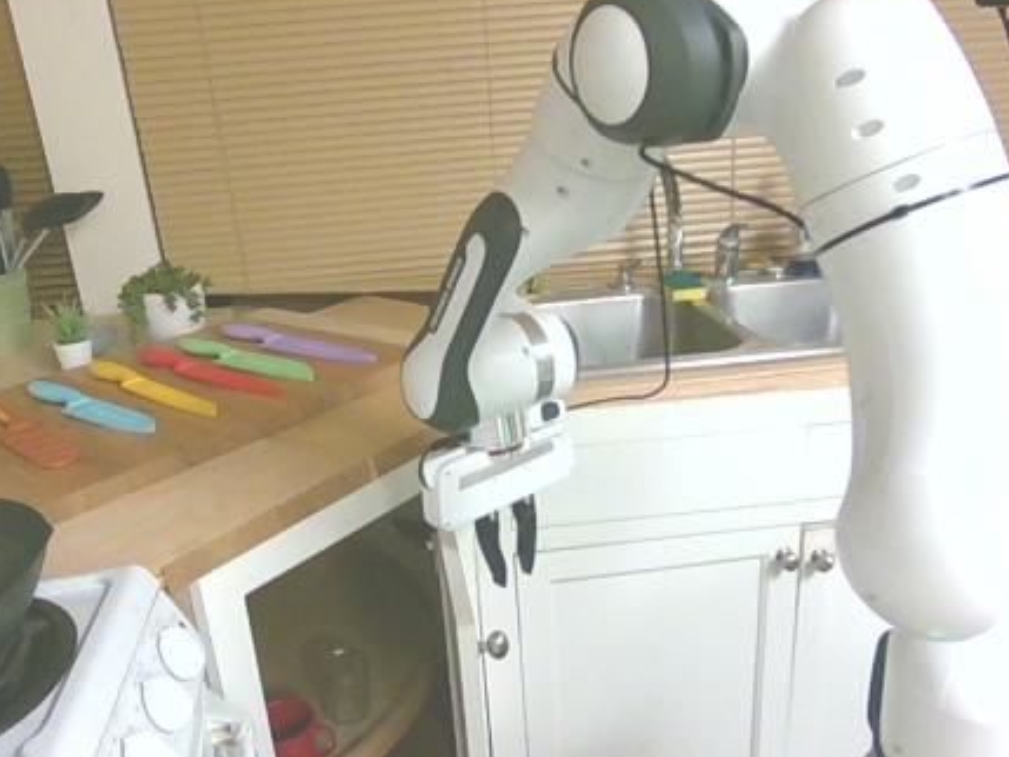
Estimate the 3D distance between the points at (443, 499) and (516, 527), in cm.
13.6
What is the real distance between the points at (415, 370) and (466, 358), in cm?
6.2
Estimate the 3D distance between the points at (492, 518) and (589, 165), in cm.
45.9
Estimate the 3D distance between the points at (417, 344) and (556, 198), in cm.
21.0
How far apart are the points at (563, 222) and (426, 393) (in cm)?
21.5
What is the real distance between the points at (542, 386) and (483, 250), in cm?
18.0
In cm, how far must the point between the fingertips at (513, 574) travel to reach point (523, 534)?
4.9
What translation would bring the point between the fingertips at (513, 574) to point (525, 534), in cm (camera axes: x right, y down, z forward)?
1.3, -4.8, -1.2
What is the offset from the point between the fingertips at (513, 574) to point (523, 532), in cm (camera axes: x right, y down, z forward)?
1.1, -5.1, -0.9
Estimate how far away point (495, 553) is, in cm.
104.8
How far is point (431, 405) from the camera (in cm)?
86.1
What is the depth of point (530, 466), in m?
1.053
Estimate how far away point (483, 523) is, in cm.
103.3
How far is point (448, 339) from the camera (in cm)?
82.6
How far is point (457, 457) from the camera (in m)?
0.989
